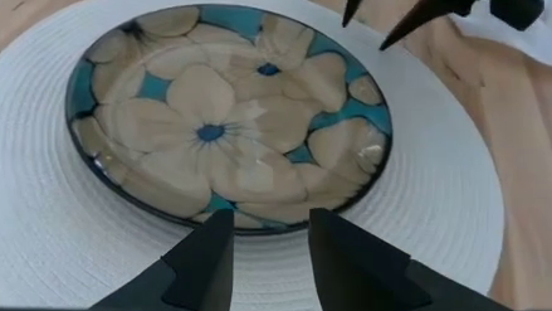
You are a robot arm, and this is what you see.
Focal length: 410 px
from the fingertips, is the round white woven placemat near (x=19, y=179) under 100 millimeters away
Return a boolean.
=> False
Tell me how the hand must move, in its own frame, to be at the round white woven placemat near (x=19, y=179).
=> Left by 138 millimeters, down by 38 millimeters, forward by 122 millimeters
